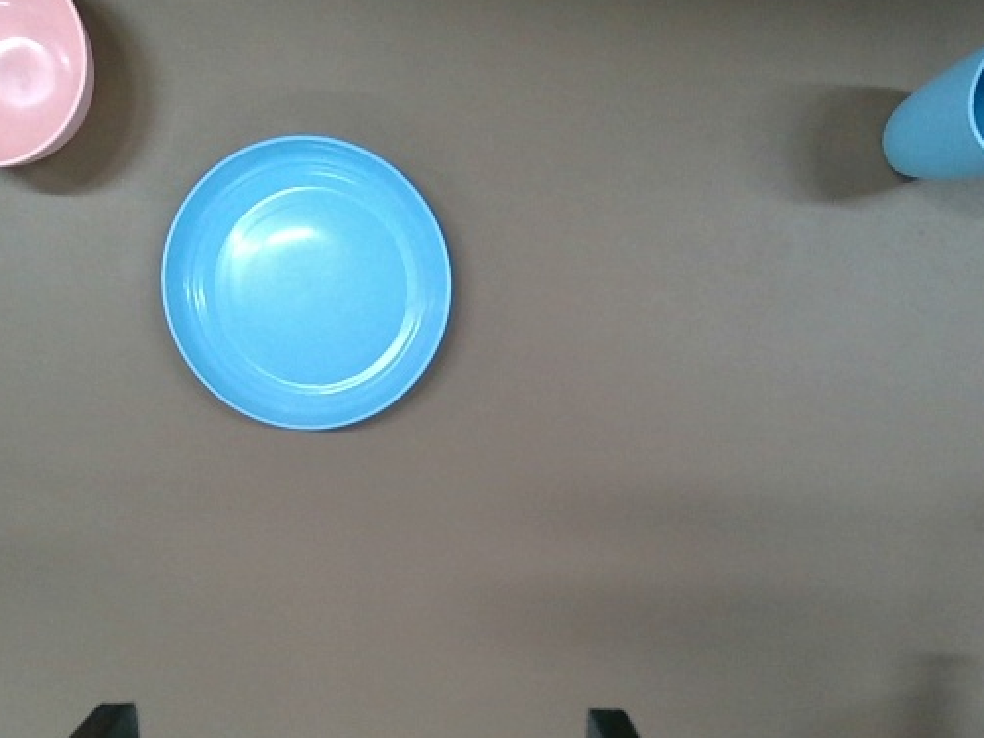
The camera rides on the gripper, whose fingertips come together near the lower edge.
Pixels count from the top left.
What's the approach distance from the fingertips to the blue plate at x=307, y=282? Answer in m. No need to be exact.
I'd say 0.39 meters.
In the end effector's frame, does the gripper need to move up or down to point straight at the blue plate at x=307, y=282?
Move up.
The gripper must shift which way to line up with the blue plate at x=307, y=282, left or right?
Confirmed: left.
